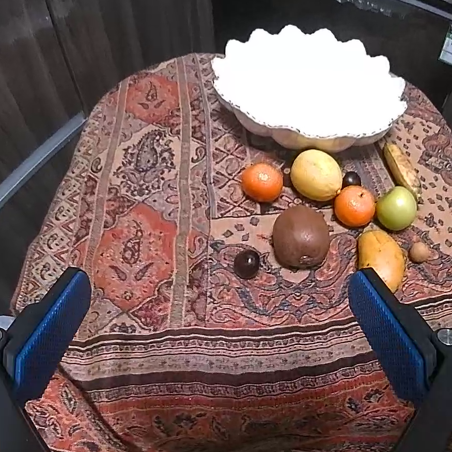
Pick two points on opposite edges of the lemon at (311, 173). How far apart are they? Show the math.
True span ≈ 6.1 cm
Endpoints: (291, 164), (341, 187)
Span in pixels = sqrt((341 - 291)^2 + (187 - 164)^2) = 55 px
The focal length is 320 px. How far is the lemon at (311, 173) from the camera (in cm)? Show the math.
Distance = focal length * true span / span in pixels = 320 * 6.1 / 55 = 35.5 cm
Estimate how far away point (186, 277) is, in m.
0.309
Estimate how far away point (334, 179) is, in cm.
33.0
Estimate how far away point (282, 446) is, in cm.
20.1
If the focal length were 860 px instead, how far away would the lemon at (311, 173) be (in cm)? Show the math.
Distance = focal length * true span / span in pixels = 860 * 6.1 / 55 = 95.4 cm
